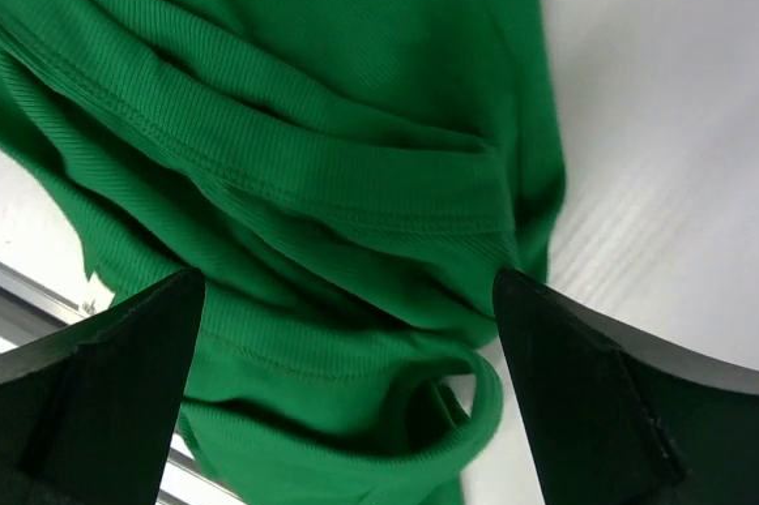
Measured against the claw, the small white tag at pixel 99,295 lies left.
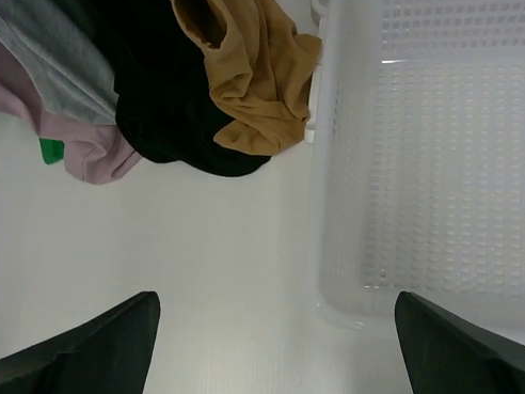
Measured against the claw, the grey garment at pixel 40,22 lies left.
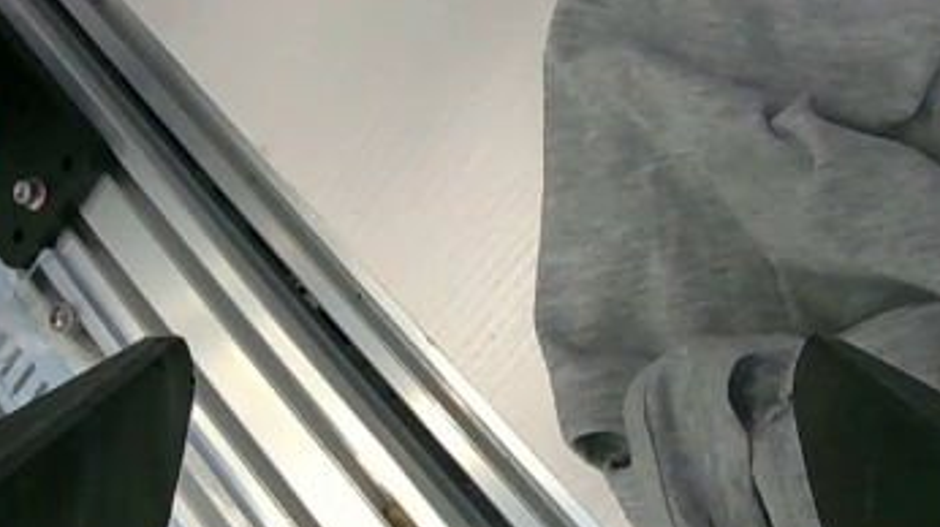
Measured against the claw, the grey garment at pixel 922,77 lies right.
